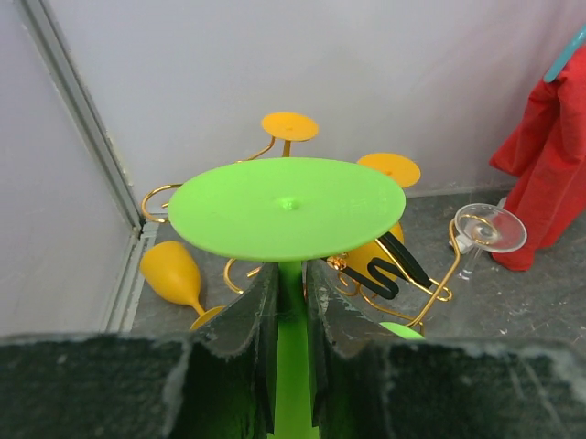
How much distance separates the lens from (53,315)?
0.51 meters

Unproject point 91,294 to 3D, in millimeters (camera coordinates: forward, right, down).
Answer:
(612, -358, 132)

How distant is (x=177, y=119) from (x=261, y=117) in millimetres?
153

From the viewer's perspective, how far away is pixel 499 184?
2.563ft

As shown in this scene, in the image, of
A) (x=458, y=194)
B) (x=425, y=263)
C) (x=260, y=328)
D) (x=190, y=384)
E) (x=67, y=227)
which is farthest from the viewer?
(x=458, y=194)

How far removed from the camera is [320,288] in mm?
107

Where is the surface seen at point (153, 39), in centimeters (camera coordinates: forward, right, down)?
(55.2, -22.6, -28.0)

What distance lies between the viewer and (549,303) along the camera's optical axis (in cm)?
58.3

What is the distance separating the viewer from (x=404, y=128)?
67.3 centimetres

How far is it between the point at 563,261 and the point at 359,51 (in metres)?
0.52

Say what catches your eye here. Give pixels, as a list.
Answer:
- clear glass (490, 230)
- wine glass rack (393, 265)

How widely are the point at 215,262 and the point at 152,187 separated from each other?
225mm

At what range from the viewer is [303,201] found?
108 millimetres

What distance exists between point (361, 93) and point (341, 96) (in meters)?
0.04

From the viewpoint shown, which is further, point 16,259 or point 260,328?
point 16,259

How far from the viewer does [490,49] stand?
58.2cm

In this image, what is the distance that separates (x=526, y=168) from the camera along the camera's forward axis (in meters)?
0.56

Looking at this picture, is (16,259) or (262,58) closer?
(16,259)
